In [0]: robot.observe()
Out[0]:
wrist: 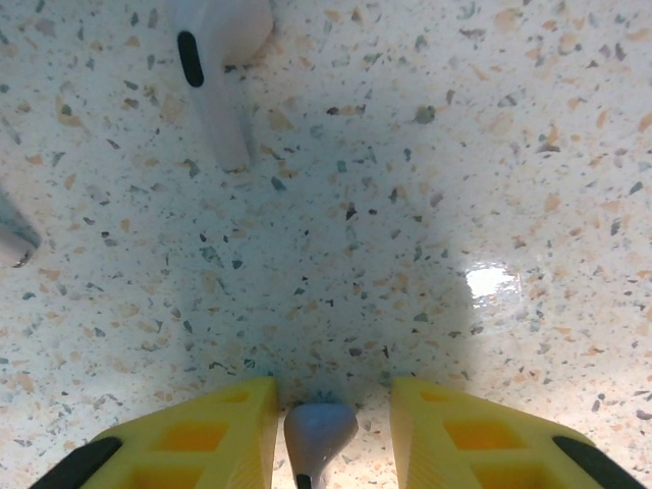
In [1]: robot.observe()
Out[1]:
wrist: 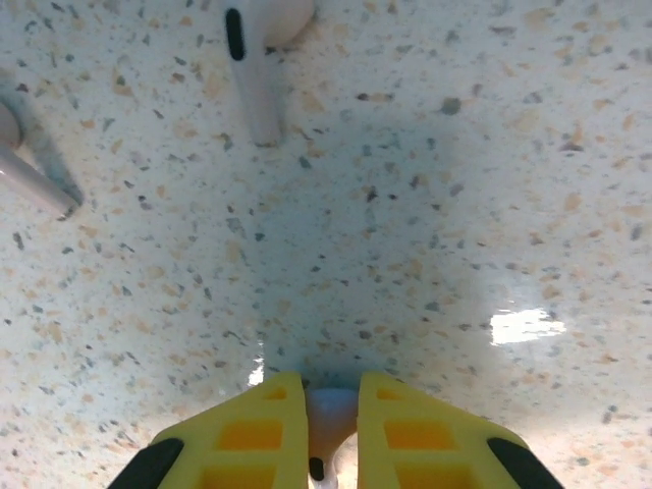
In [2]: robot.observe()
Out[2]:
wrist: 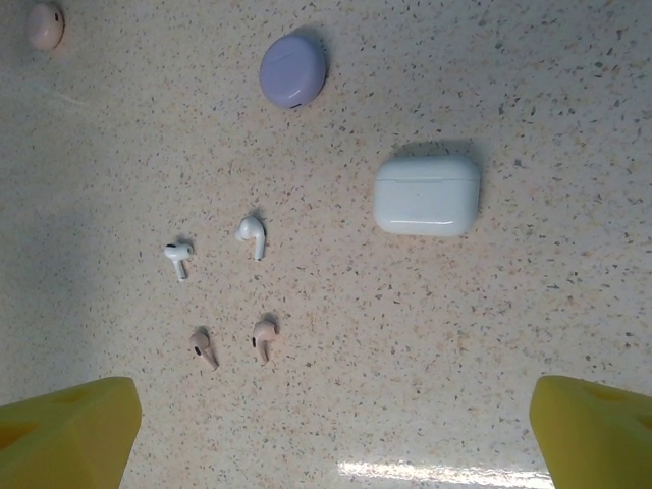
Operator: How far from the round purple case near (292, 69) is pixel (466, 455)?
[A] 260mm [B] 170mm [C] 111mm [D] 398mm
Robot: A
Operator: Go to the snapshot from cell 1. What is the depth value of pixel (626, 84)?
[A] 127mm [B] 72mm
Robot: B
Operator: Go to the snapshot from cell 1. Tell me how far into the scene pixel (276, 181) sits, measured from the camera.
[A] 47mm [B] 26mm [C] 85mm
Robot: C
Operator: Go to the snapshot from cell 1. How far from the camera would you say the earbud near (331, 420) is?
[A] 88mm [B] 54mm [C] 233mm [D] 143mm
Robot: A
